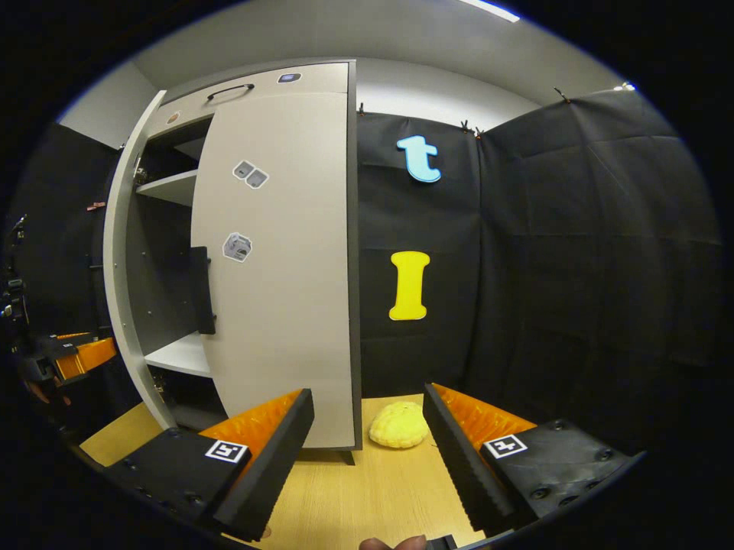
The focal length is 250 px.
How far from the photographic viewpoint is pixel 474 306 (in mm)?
1026

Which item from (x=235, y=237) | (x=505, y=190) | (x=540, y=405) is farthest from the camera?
(x=505, y=190)

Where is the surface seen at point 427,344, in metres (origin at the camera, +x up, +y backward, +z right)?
(-0.349, -1.014, 0.266)

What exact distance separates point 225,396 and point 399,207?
36.13 inches

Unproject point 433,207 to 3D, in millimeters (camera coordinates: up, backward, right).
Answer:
(324, -969, 279)

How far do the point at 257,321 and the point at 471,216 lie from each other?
98.5cm

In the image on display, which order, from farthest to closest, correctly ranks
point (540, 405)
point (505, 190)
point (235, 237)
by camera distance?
1. point (505, 190)
2. point (540, 405)
3. point (235, 237)

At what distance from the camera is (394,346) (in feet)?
3.266

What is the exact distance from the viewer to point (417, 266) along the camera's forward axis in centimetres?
97.9

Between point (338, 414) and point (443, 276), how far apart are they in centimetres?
77.6

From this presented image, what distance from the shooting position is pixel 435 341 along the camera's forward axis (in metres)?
1.018

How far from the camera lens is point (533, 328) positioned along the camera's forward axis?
71.0 cm

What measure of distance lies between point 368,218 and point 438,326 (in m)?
0.598

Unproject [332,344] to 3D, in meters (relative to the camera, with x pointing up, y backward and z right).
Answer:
(-0.121, -0.361, -0.052)

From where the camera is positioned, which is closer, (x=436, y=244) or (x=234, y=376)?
(x=234, y=376)

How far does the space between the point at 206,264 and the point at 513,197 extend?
3.332 ft

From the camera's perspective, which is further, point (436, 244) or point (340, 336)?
point (436, 244)

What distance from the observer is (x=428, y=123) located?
95.8cm

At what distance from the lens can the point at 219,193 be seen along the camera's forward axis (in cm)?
31.2

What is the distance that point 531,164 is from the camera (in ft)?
2.234

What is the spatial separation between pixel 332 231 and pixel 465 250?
813 mm

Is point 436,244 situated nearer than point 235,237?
No

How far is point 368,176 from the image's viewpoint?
3.037ft
